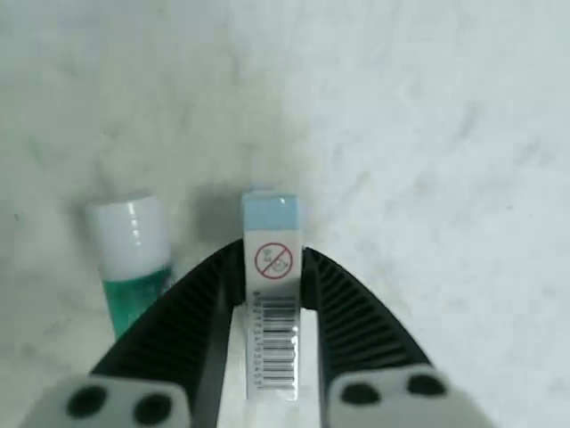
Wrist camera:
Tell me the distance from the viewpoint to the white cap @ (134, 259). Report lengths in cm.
14.2 centimeters.
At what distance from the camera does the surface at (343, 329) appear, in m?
0.099 meters.
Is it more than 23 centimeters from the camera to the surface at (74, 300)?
No.
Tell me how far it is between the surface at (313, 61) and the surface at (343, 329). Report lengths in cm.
10.3 centimeters.
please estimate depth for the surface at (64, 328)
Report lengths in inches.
6.2 inches.
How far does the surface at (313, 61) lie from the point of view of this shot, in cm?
15.4 centimeters.
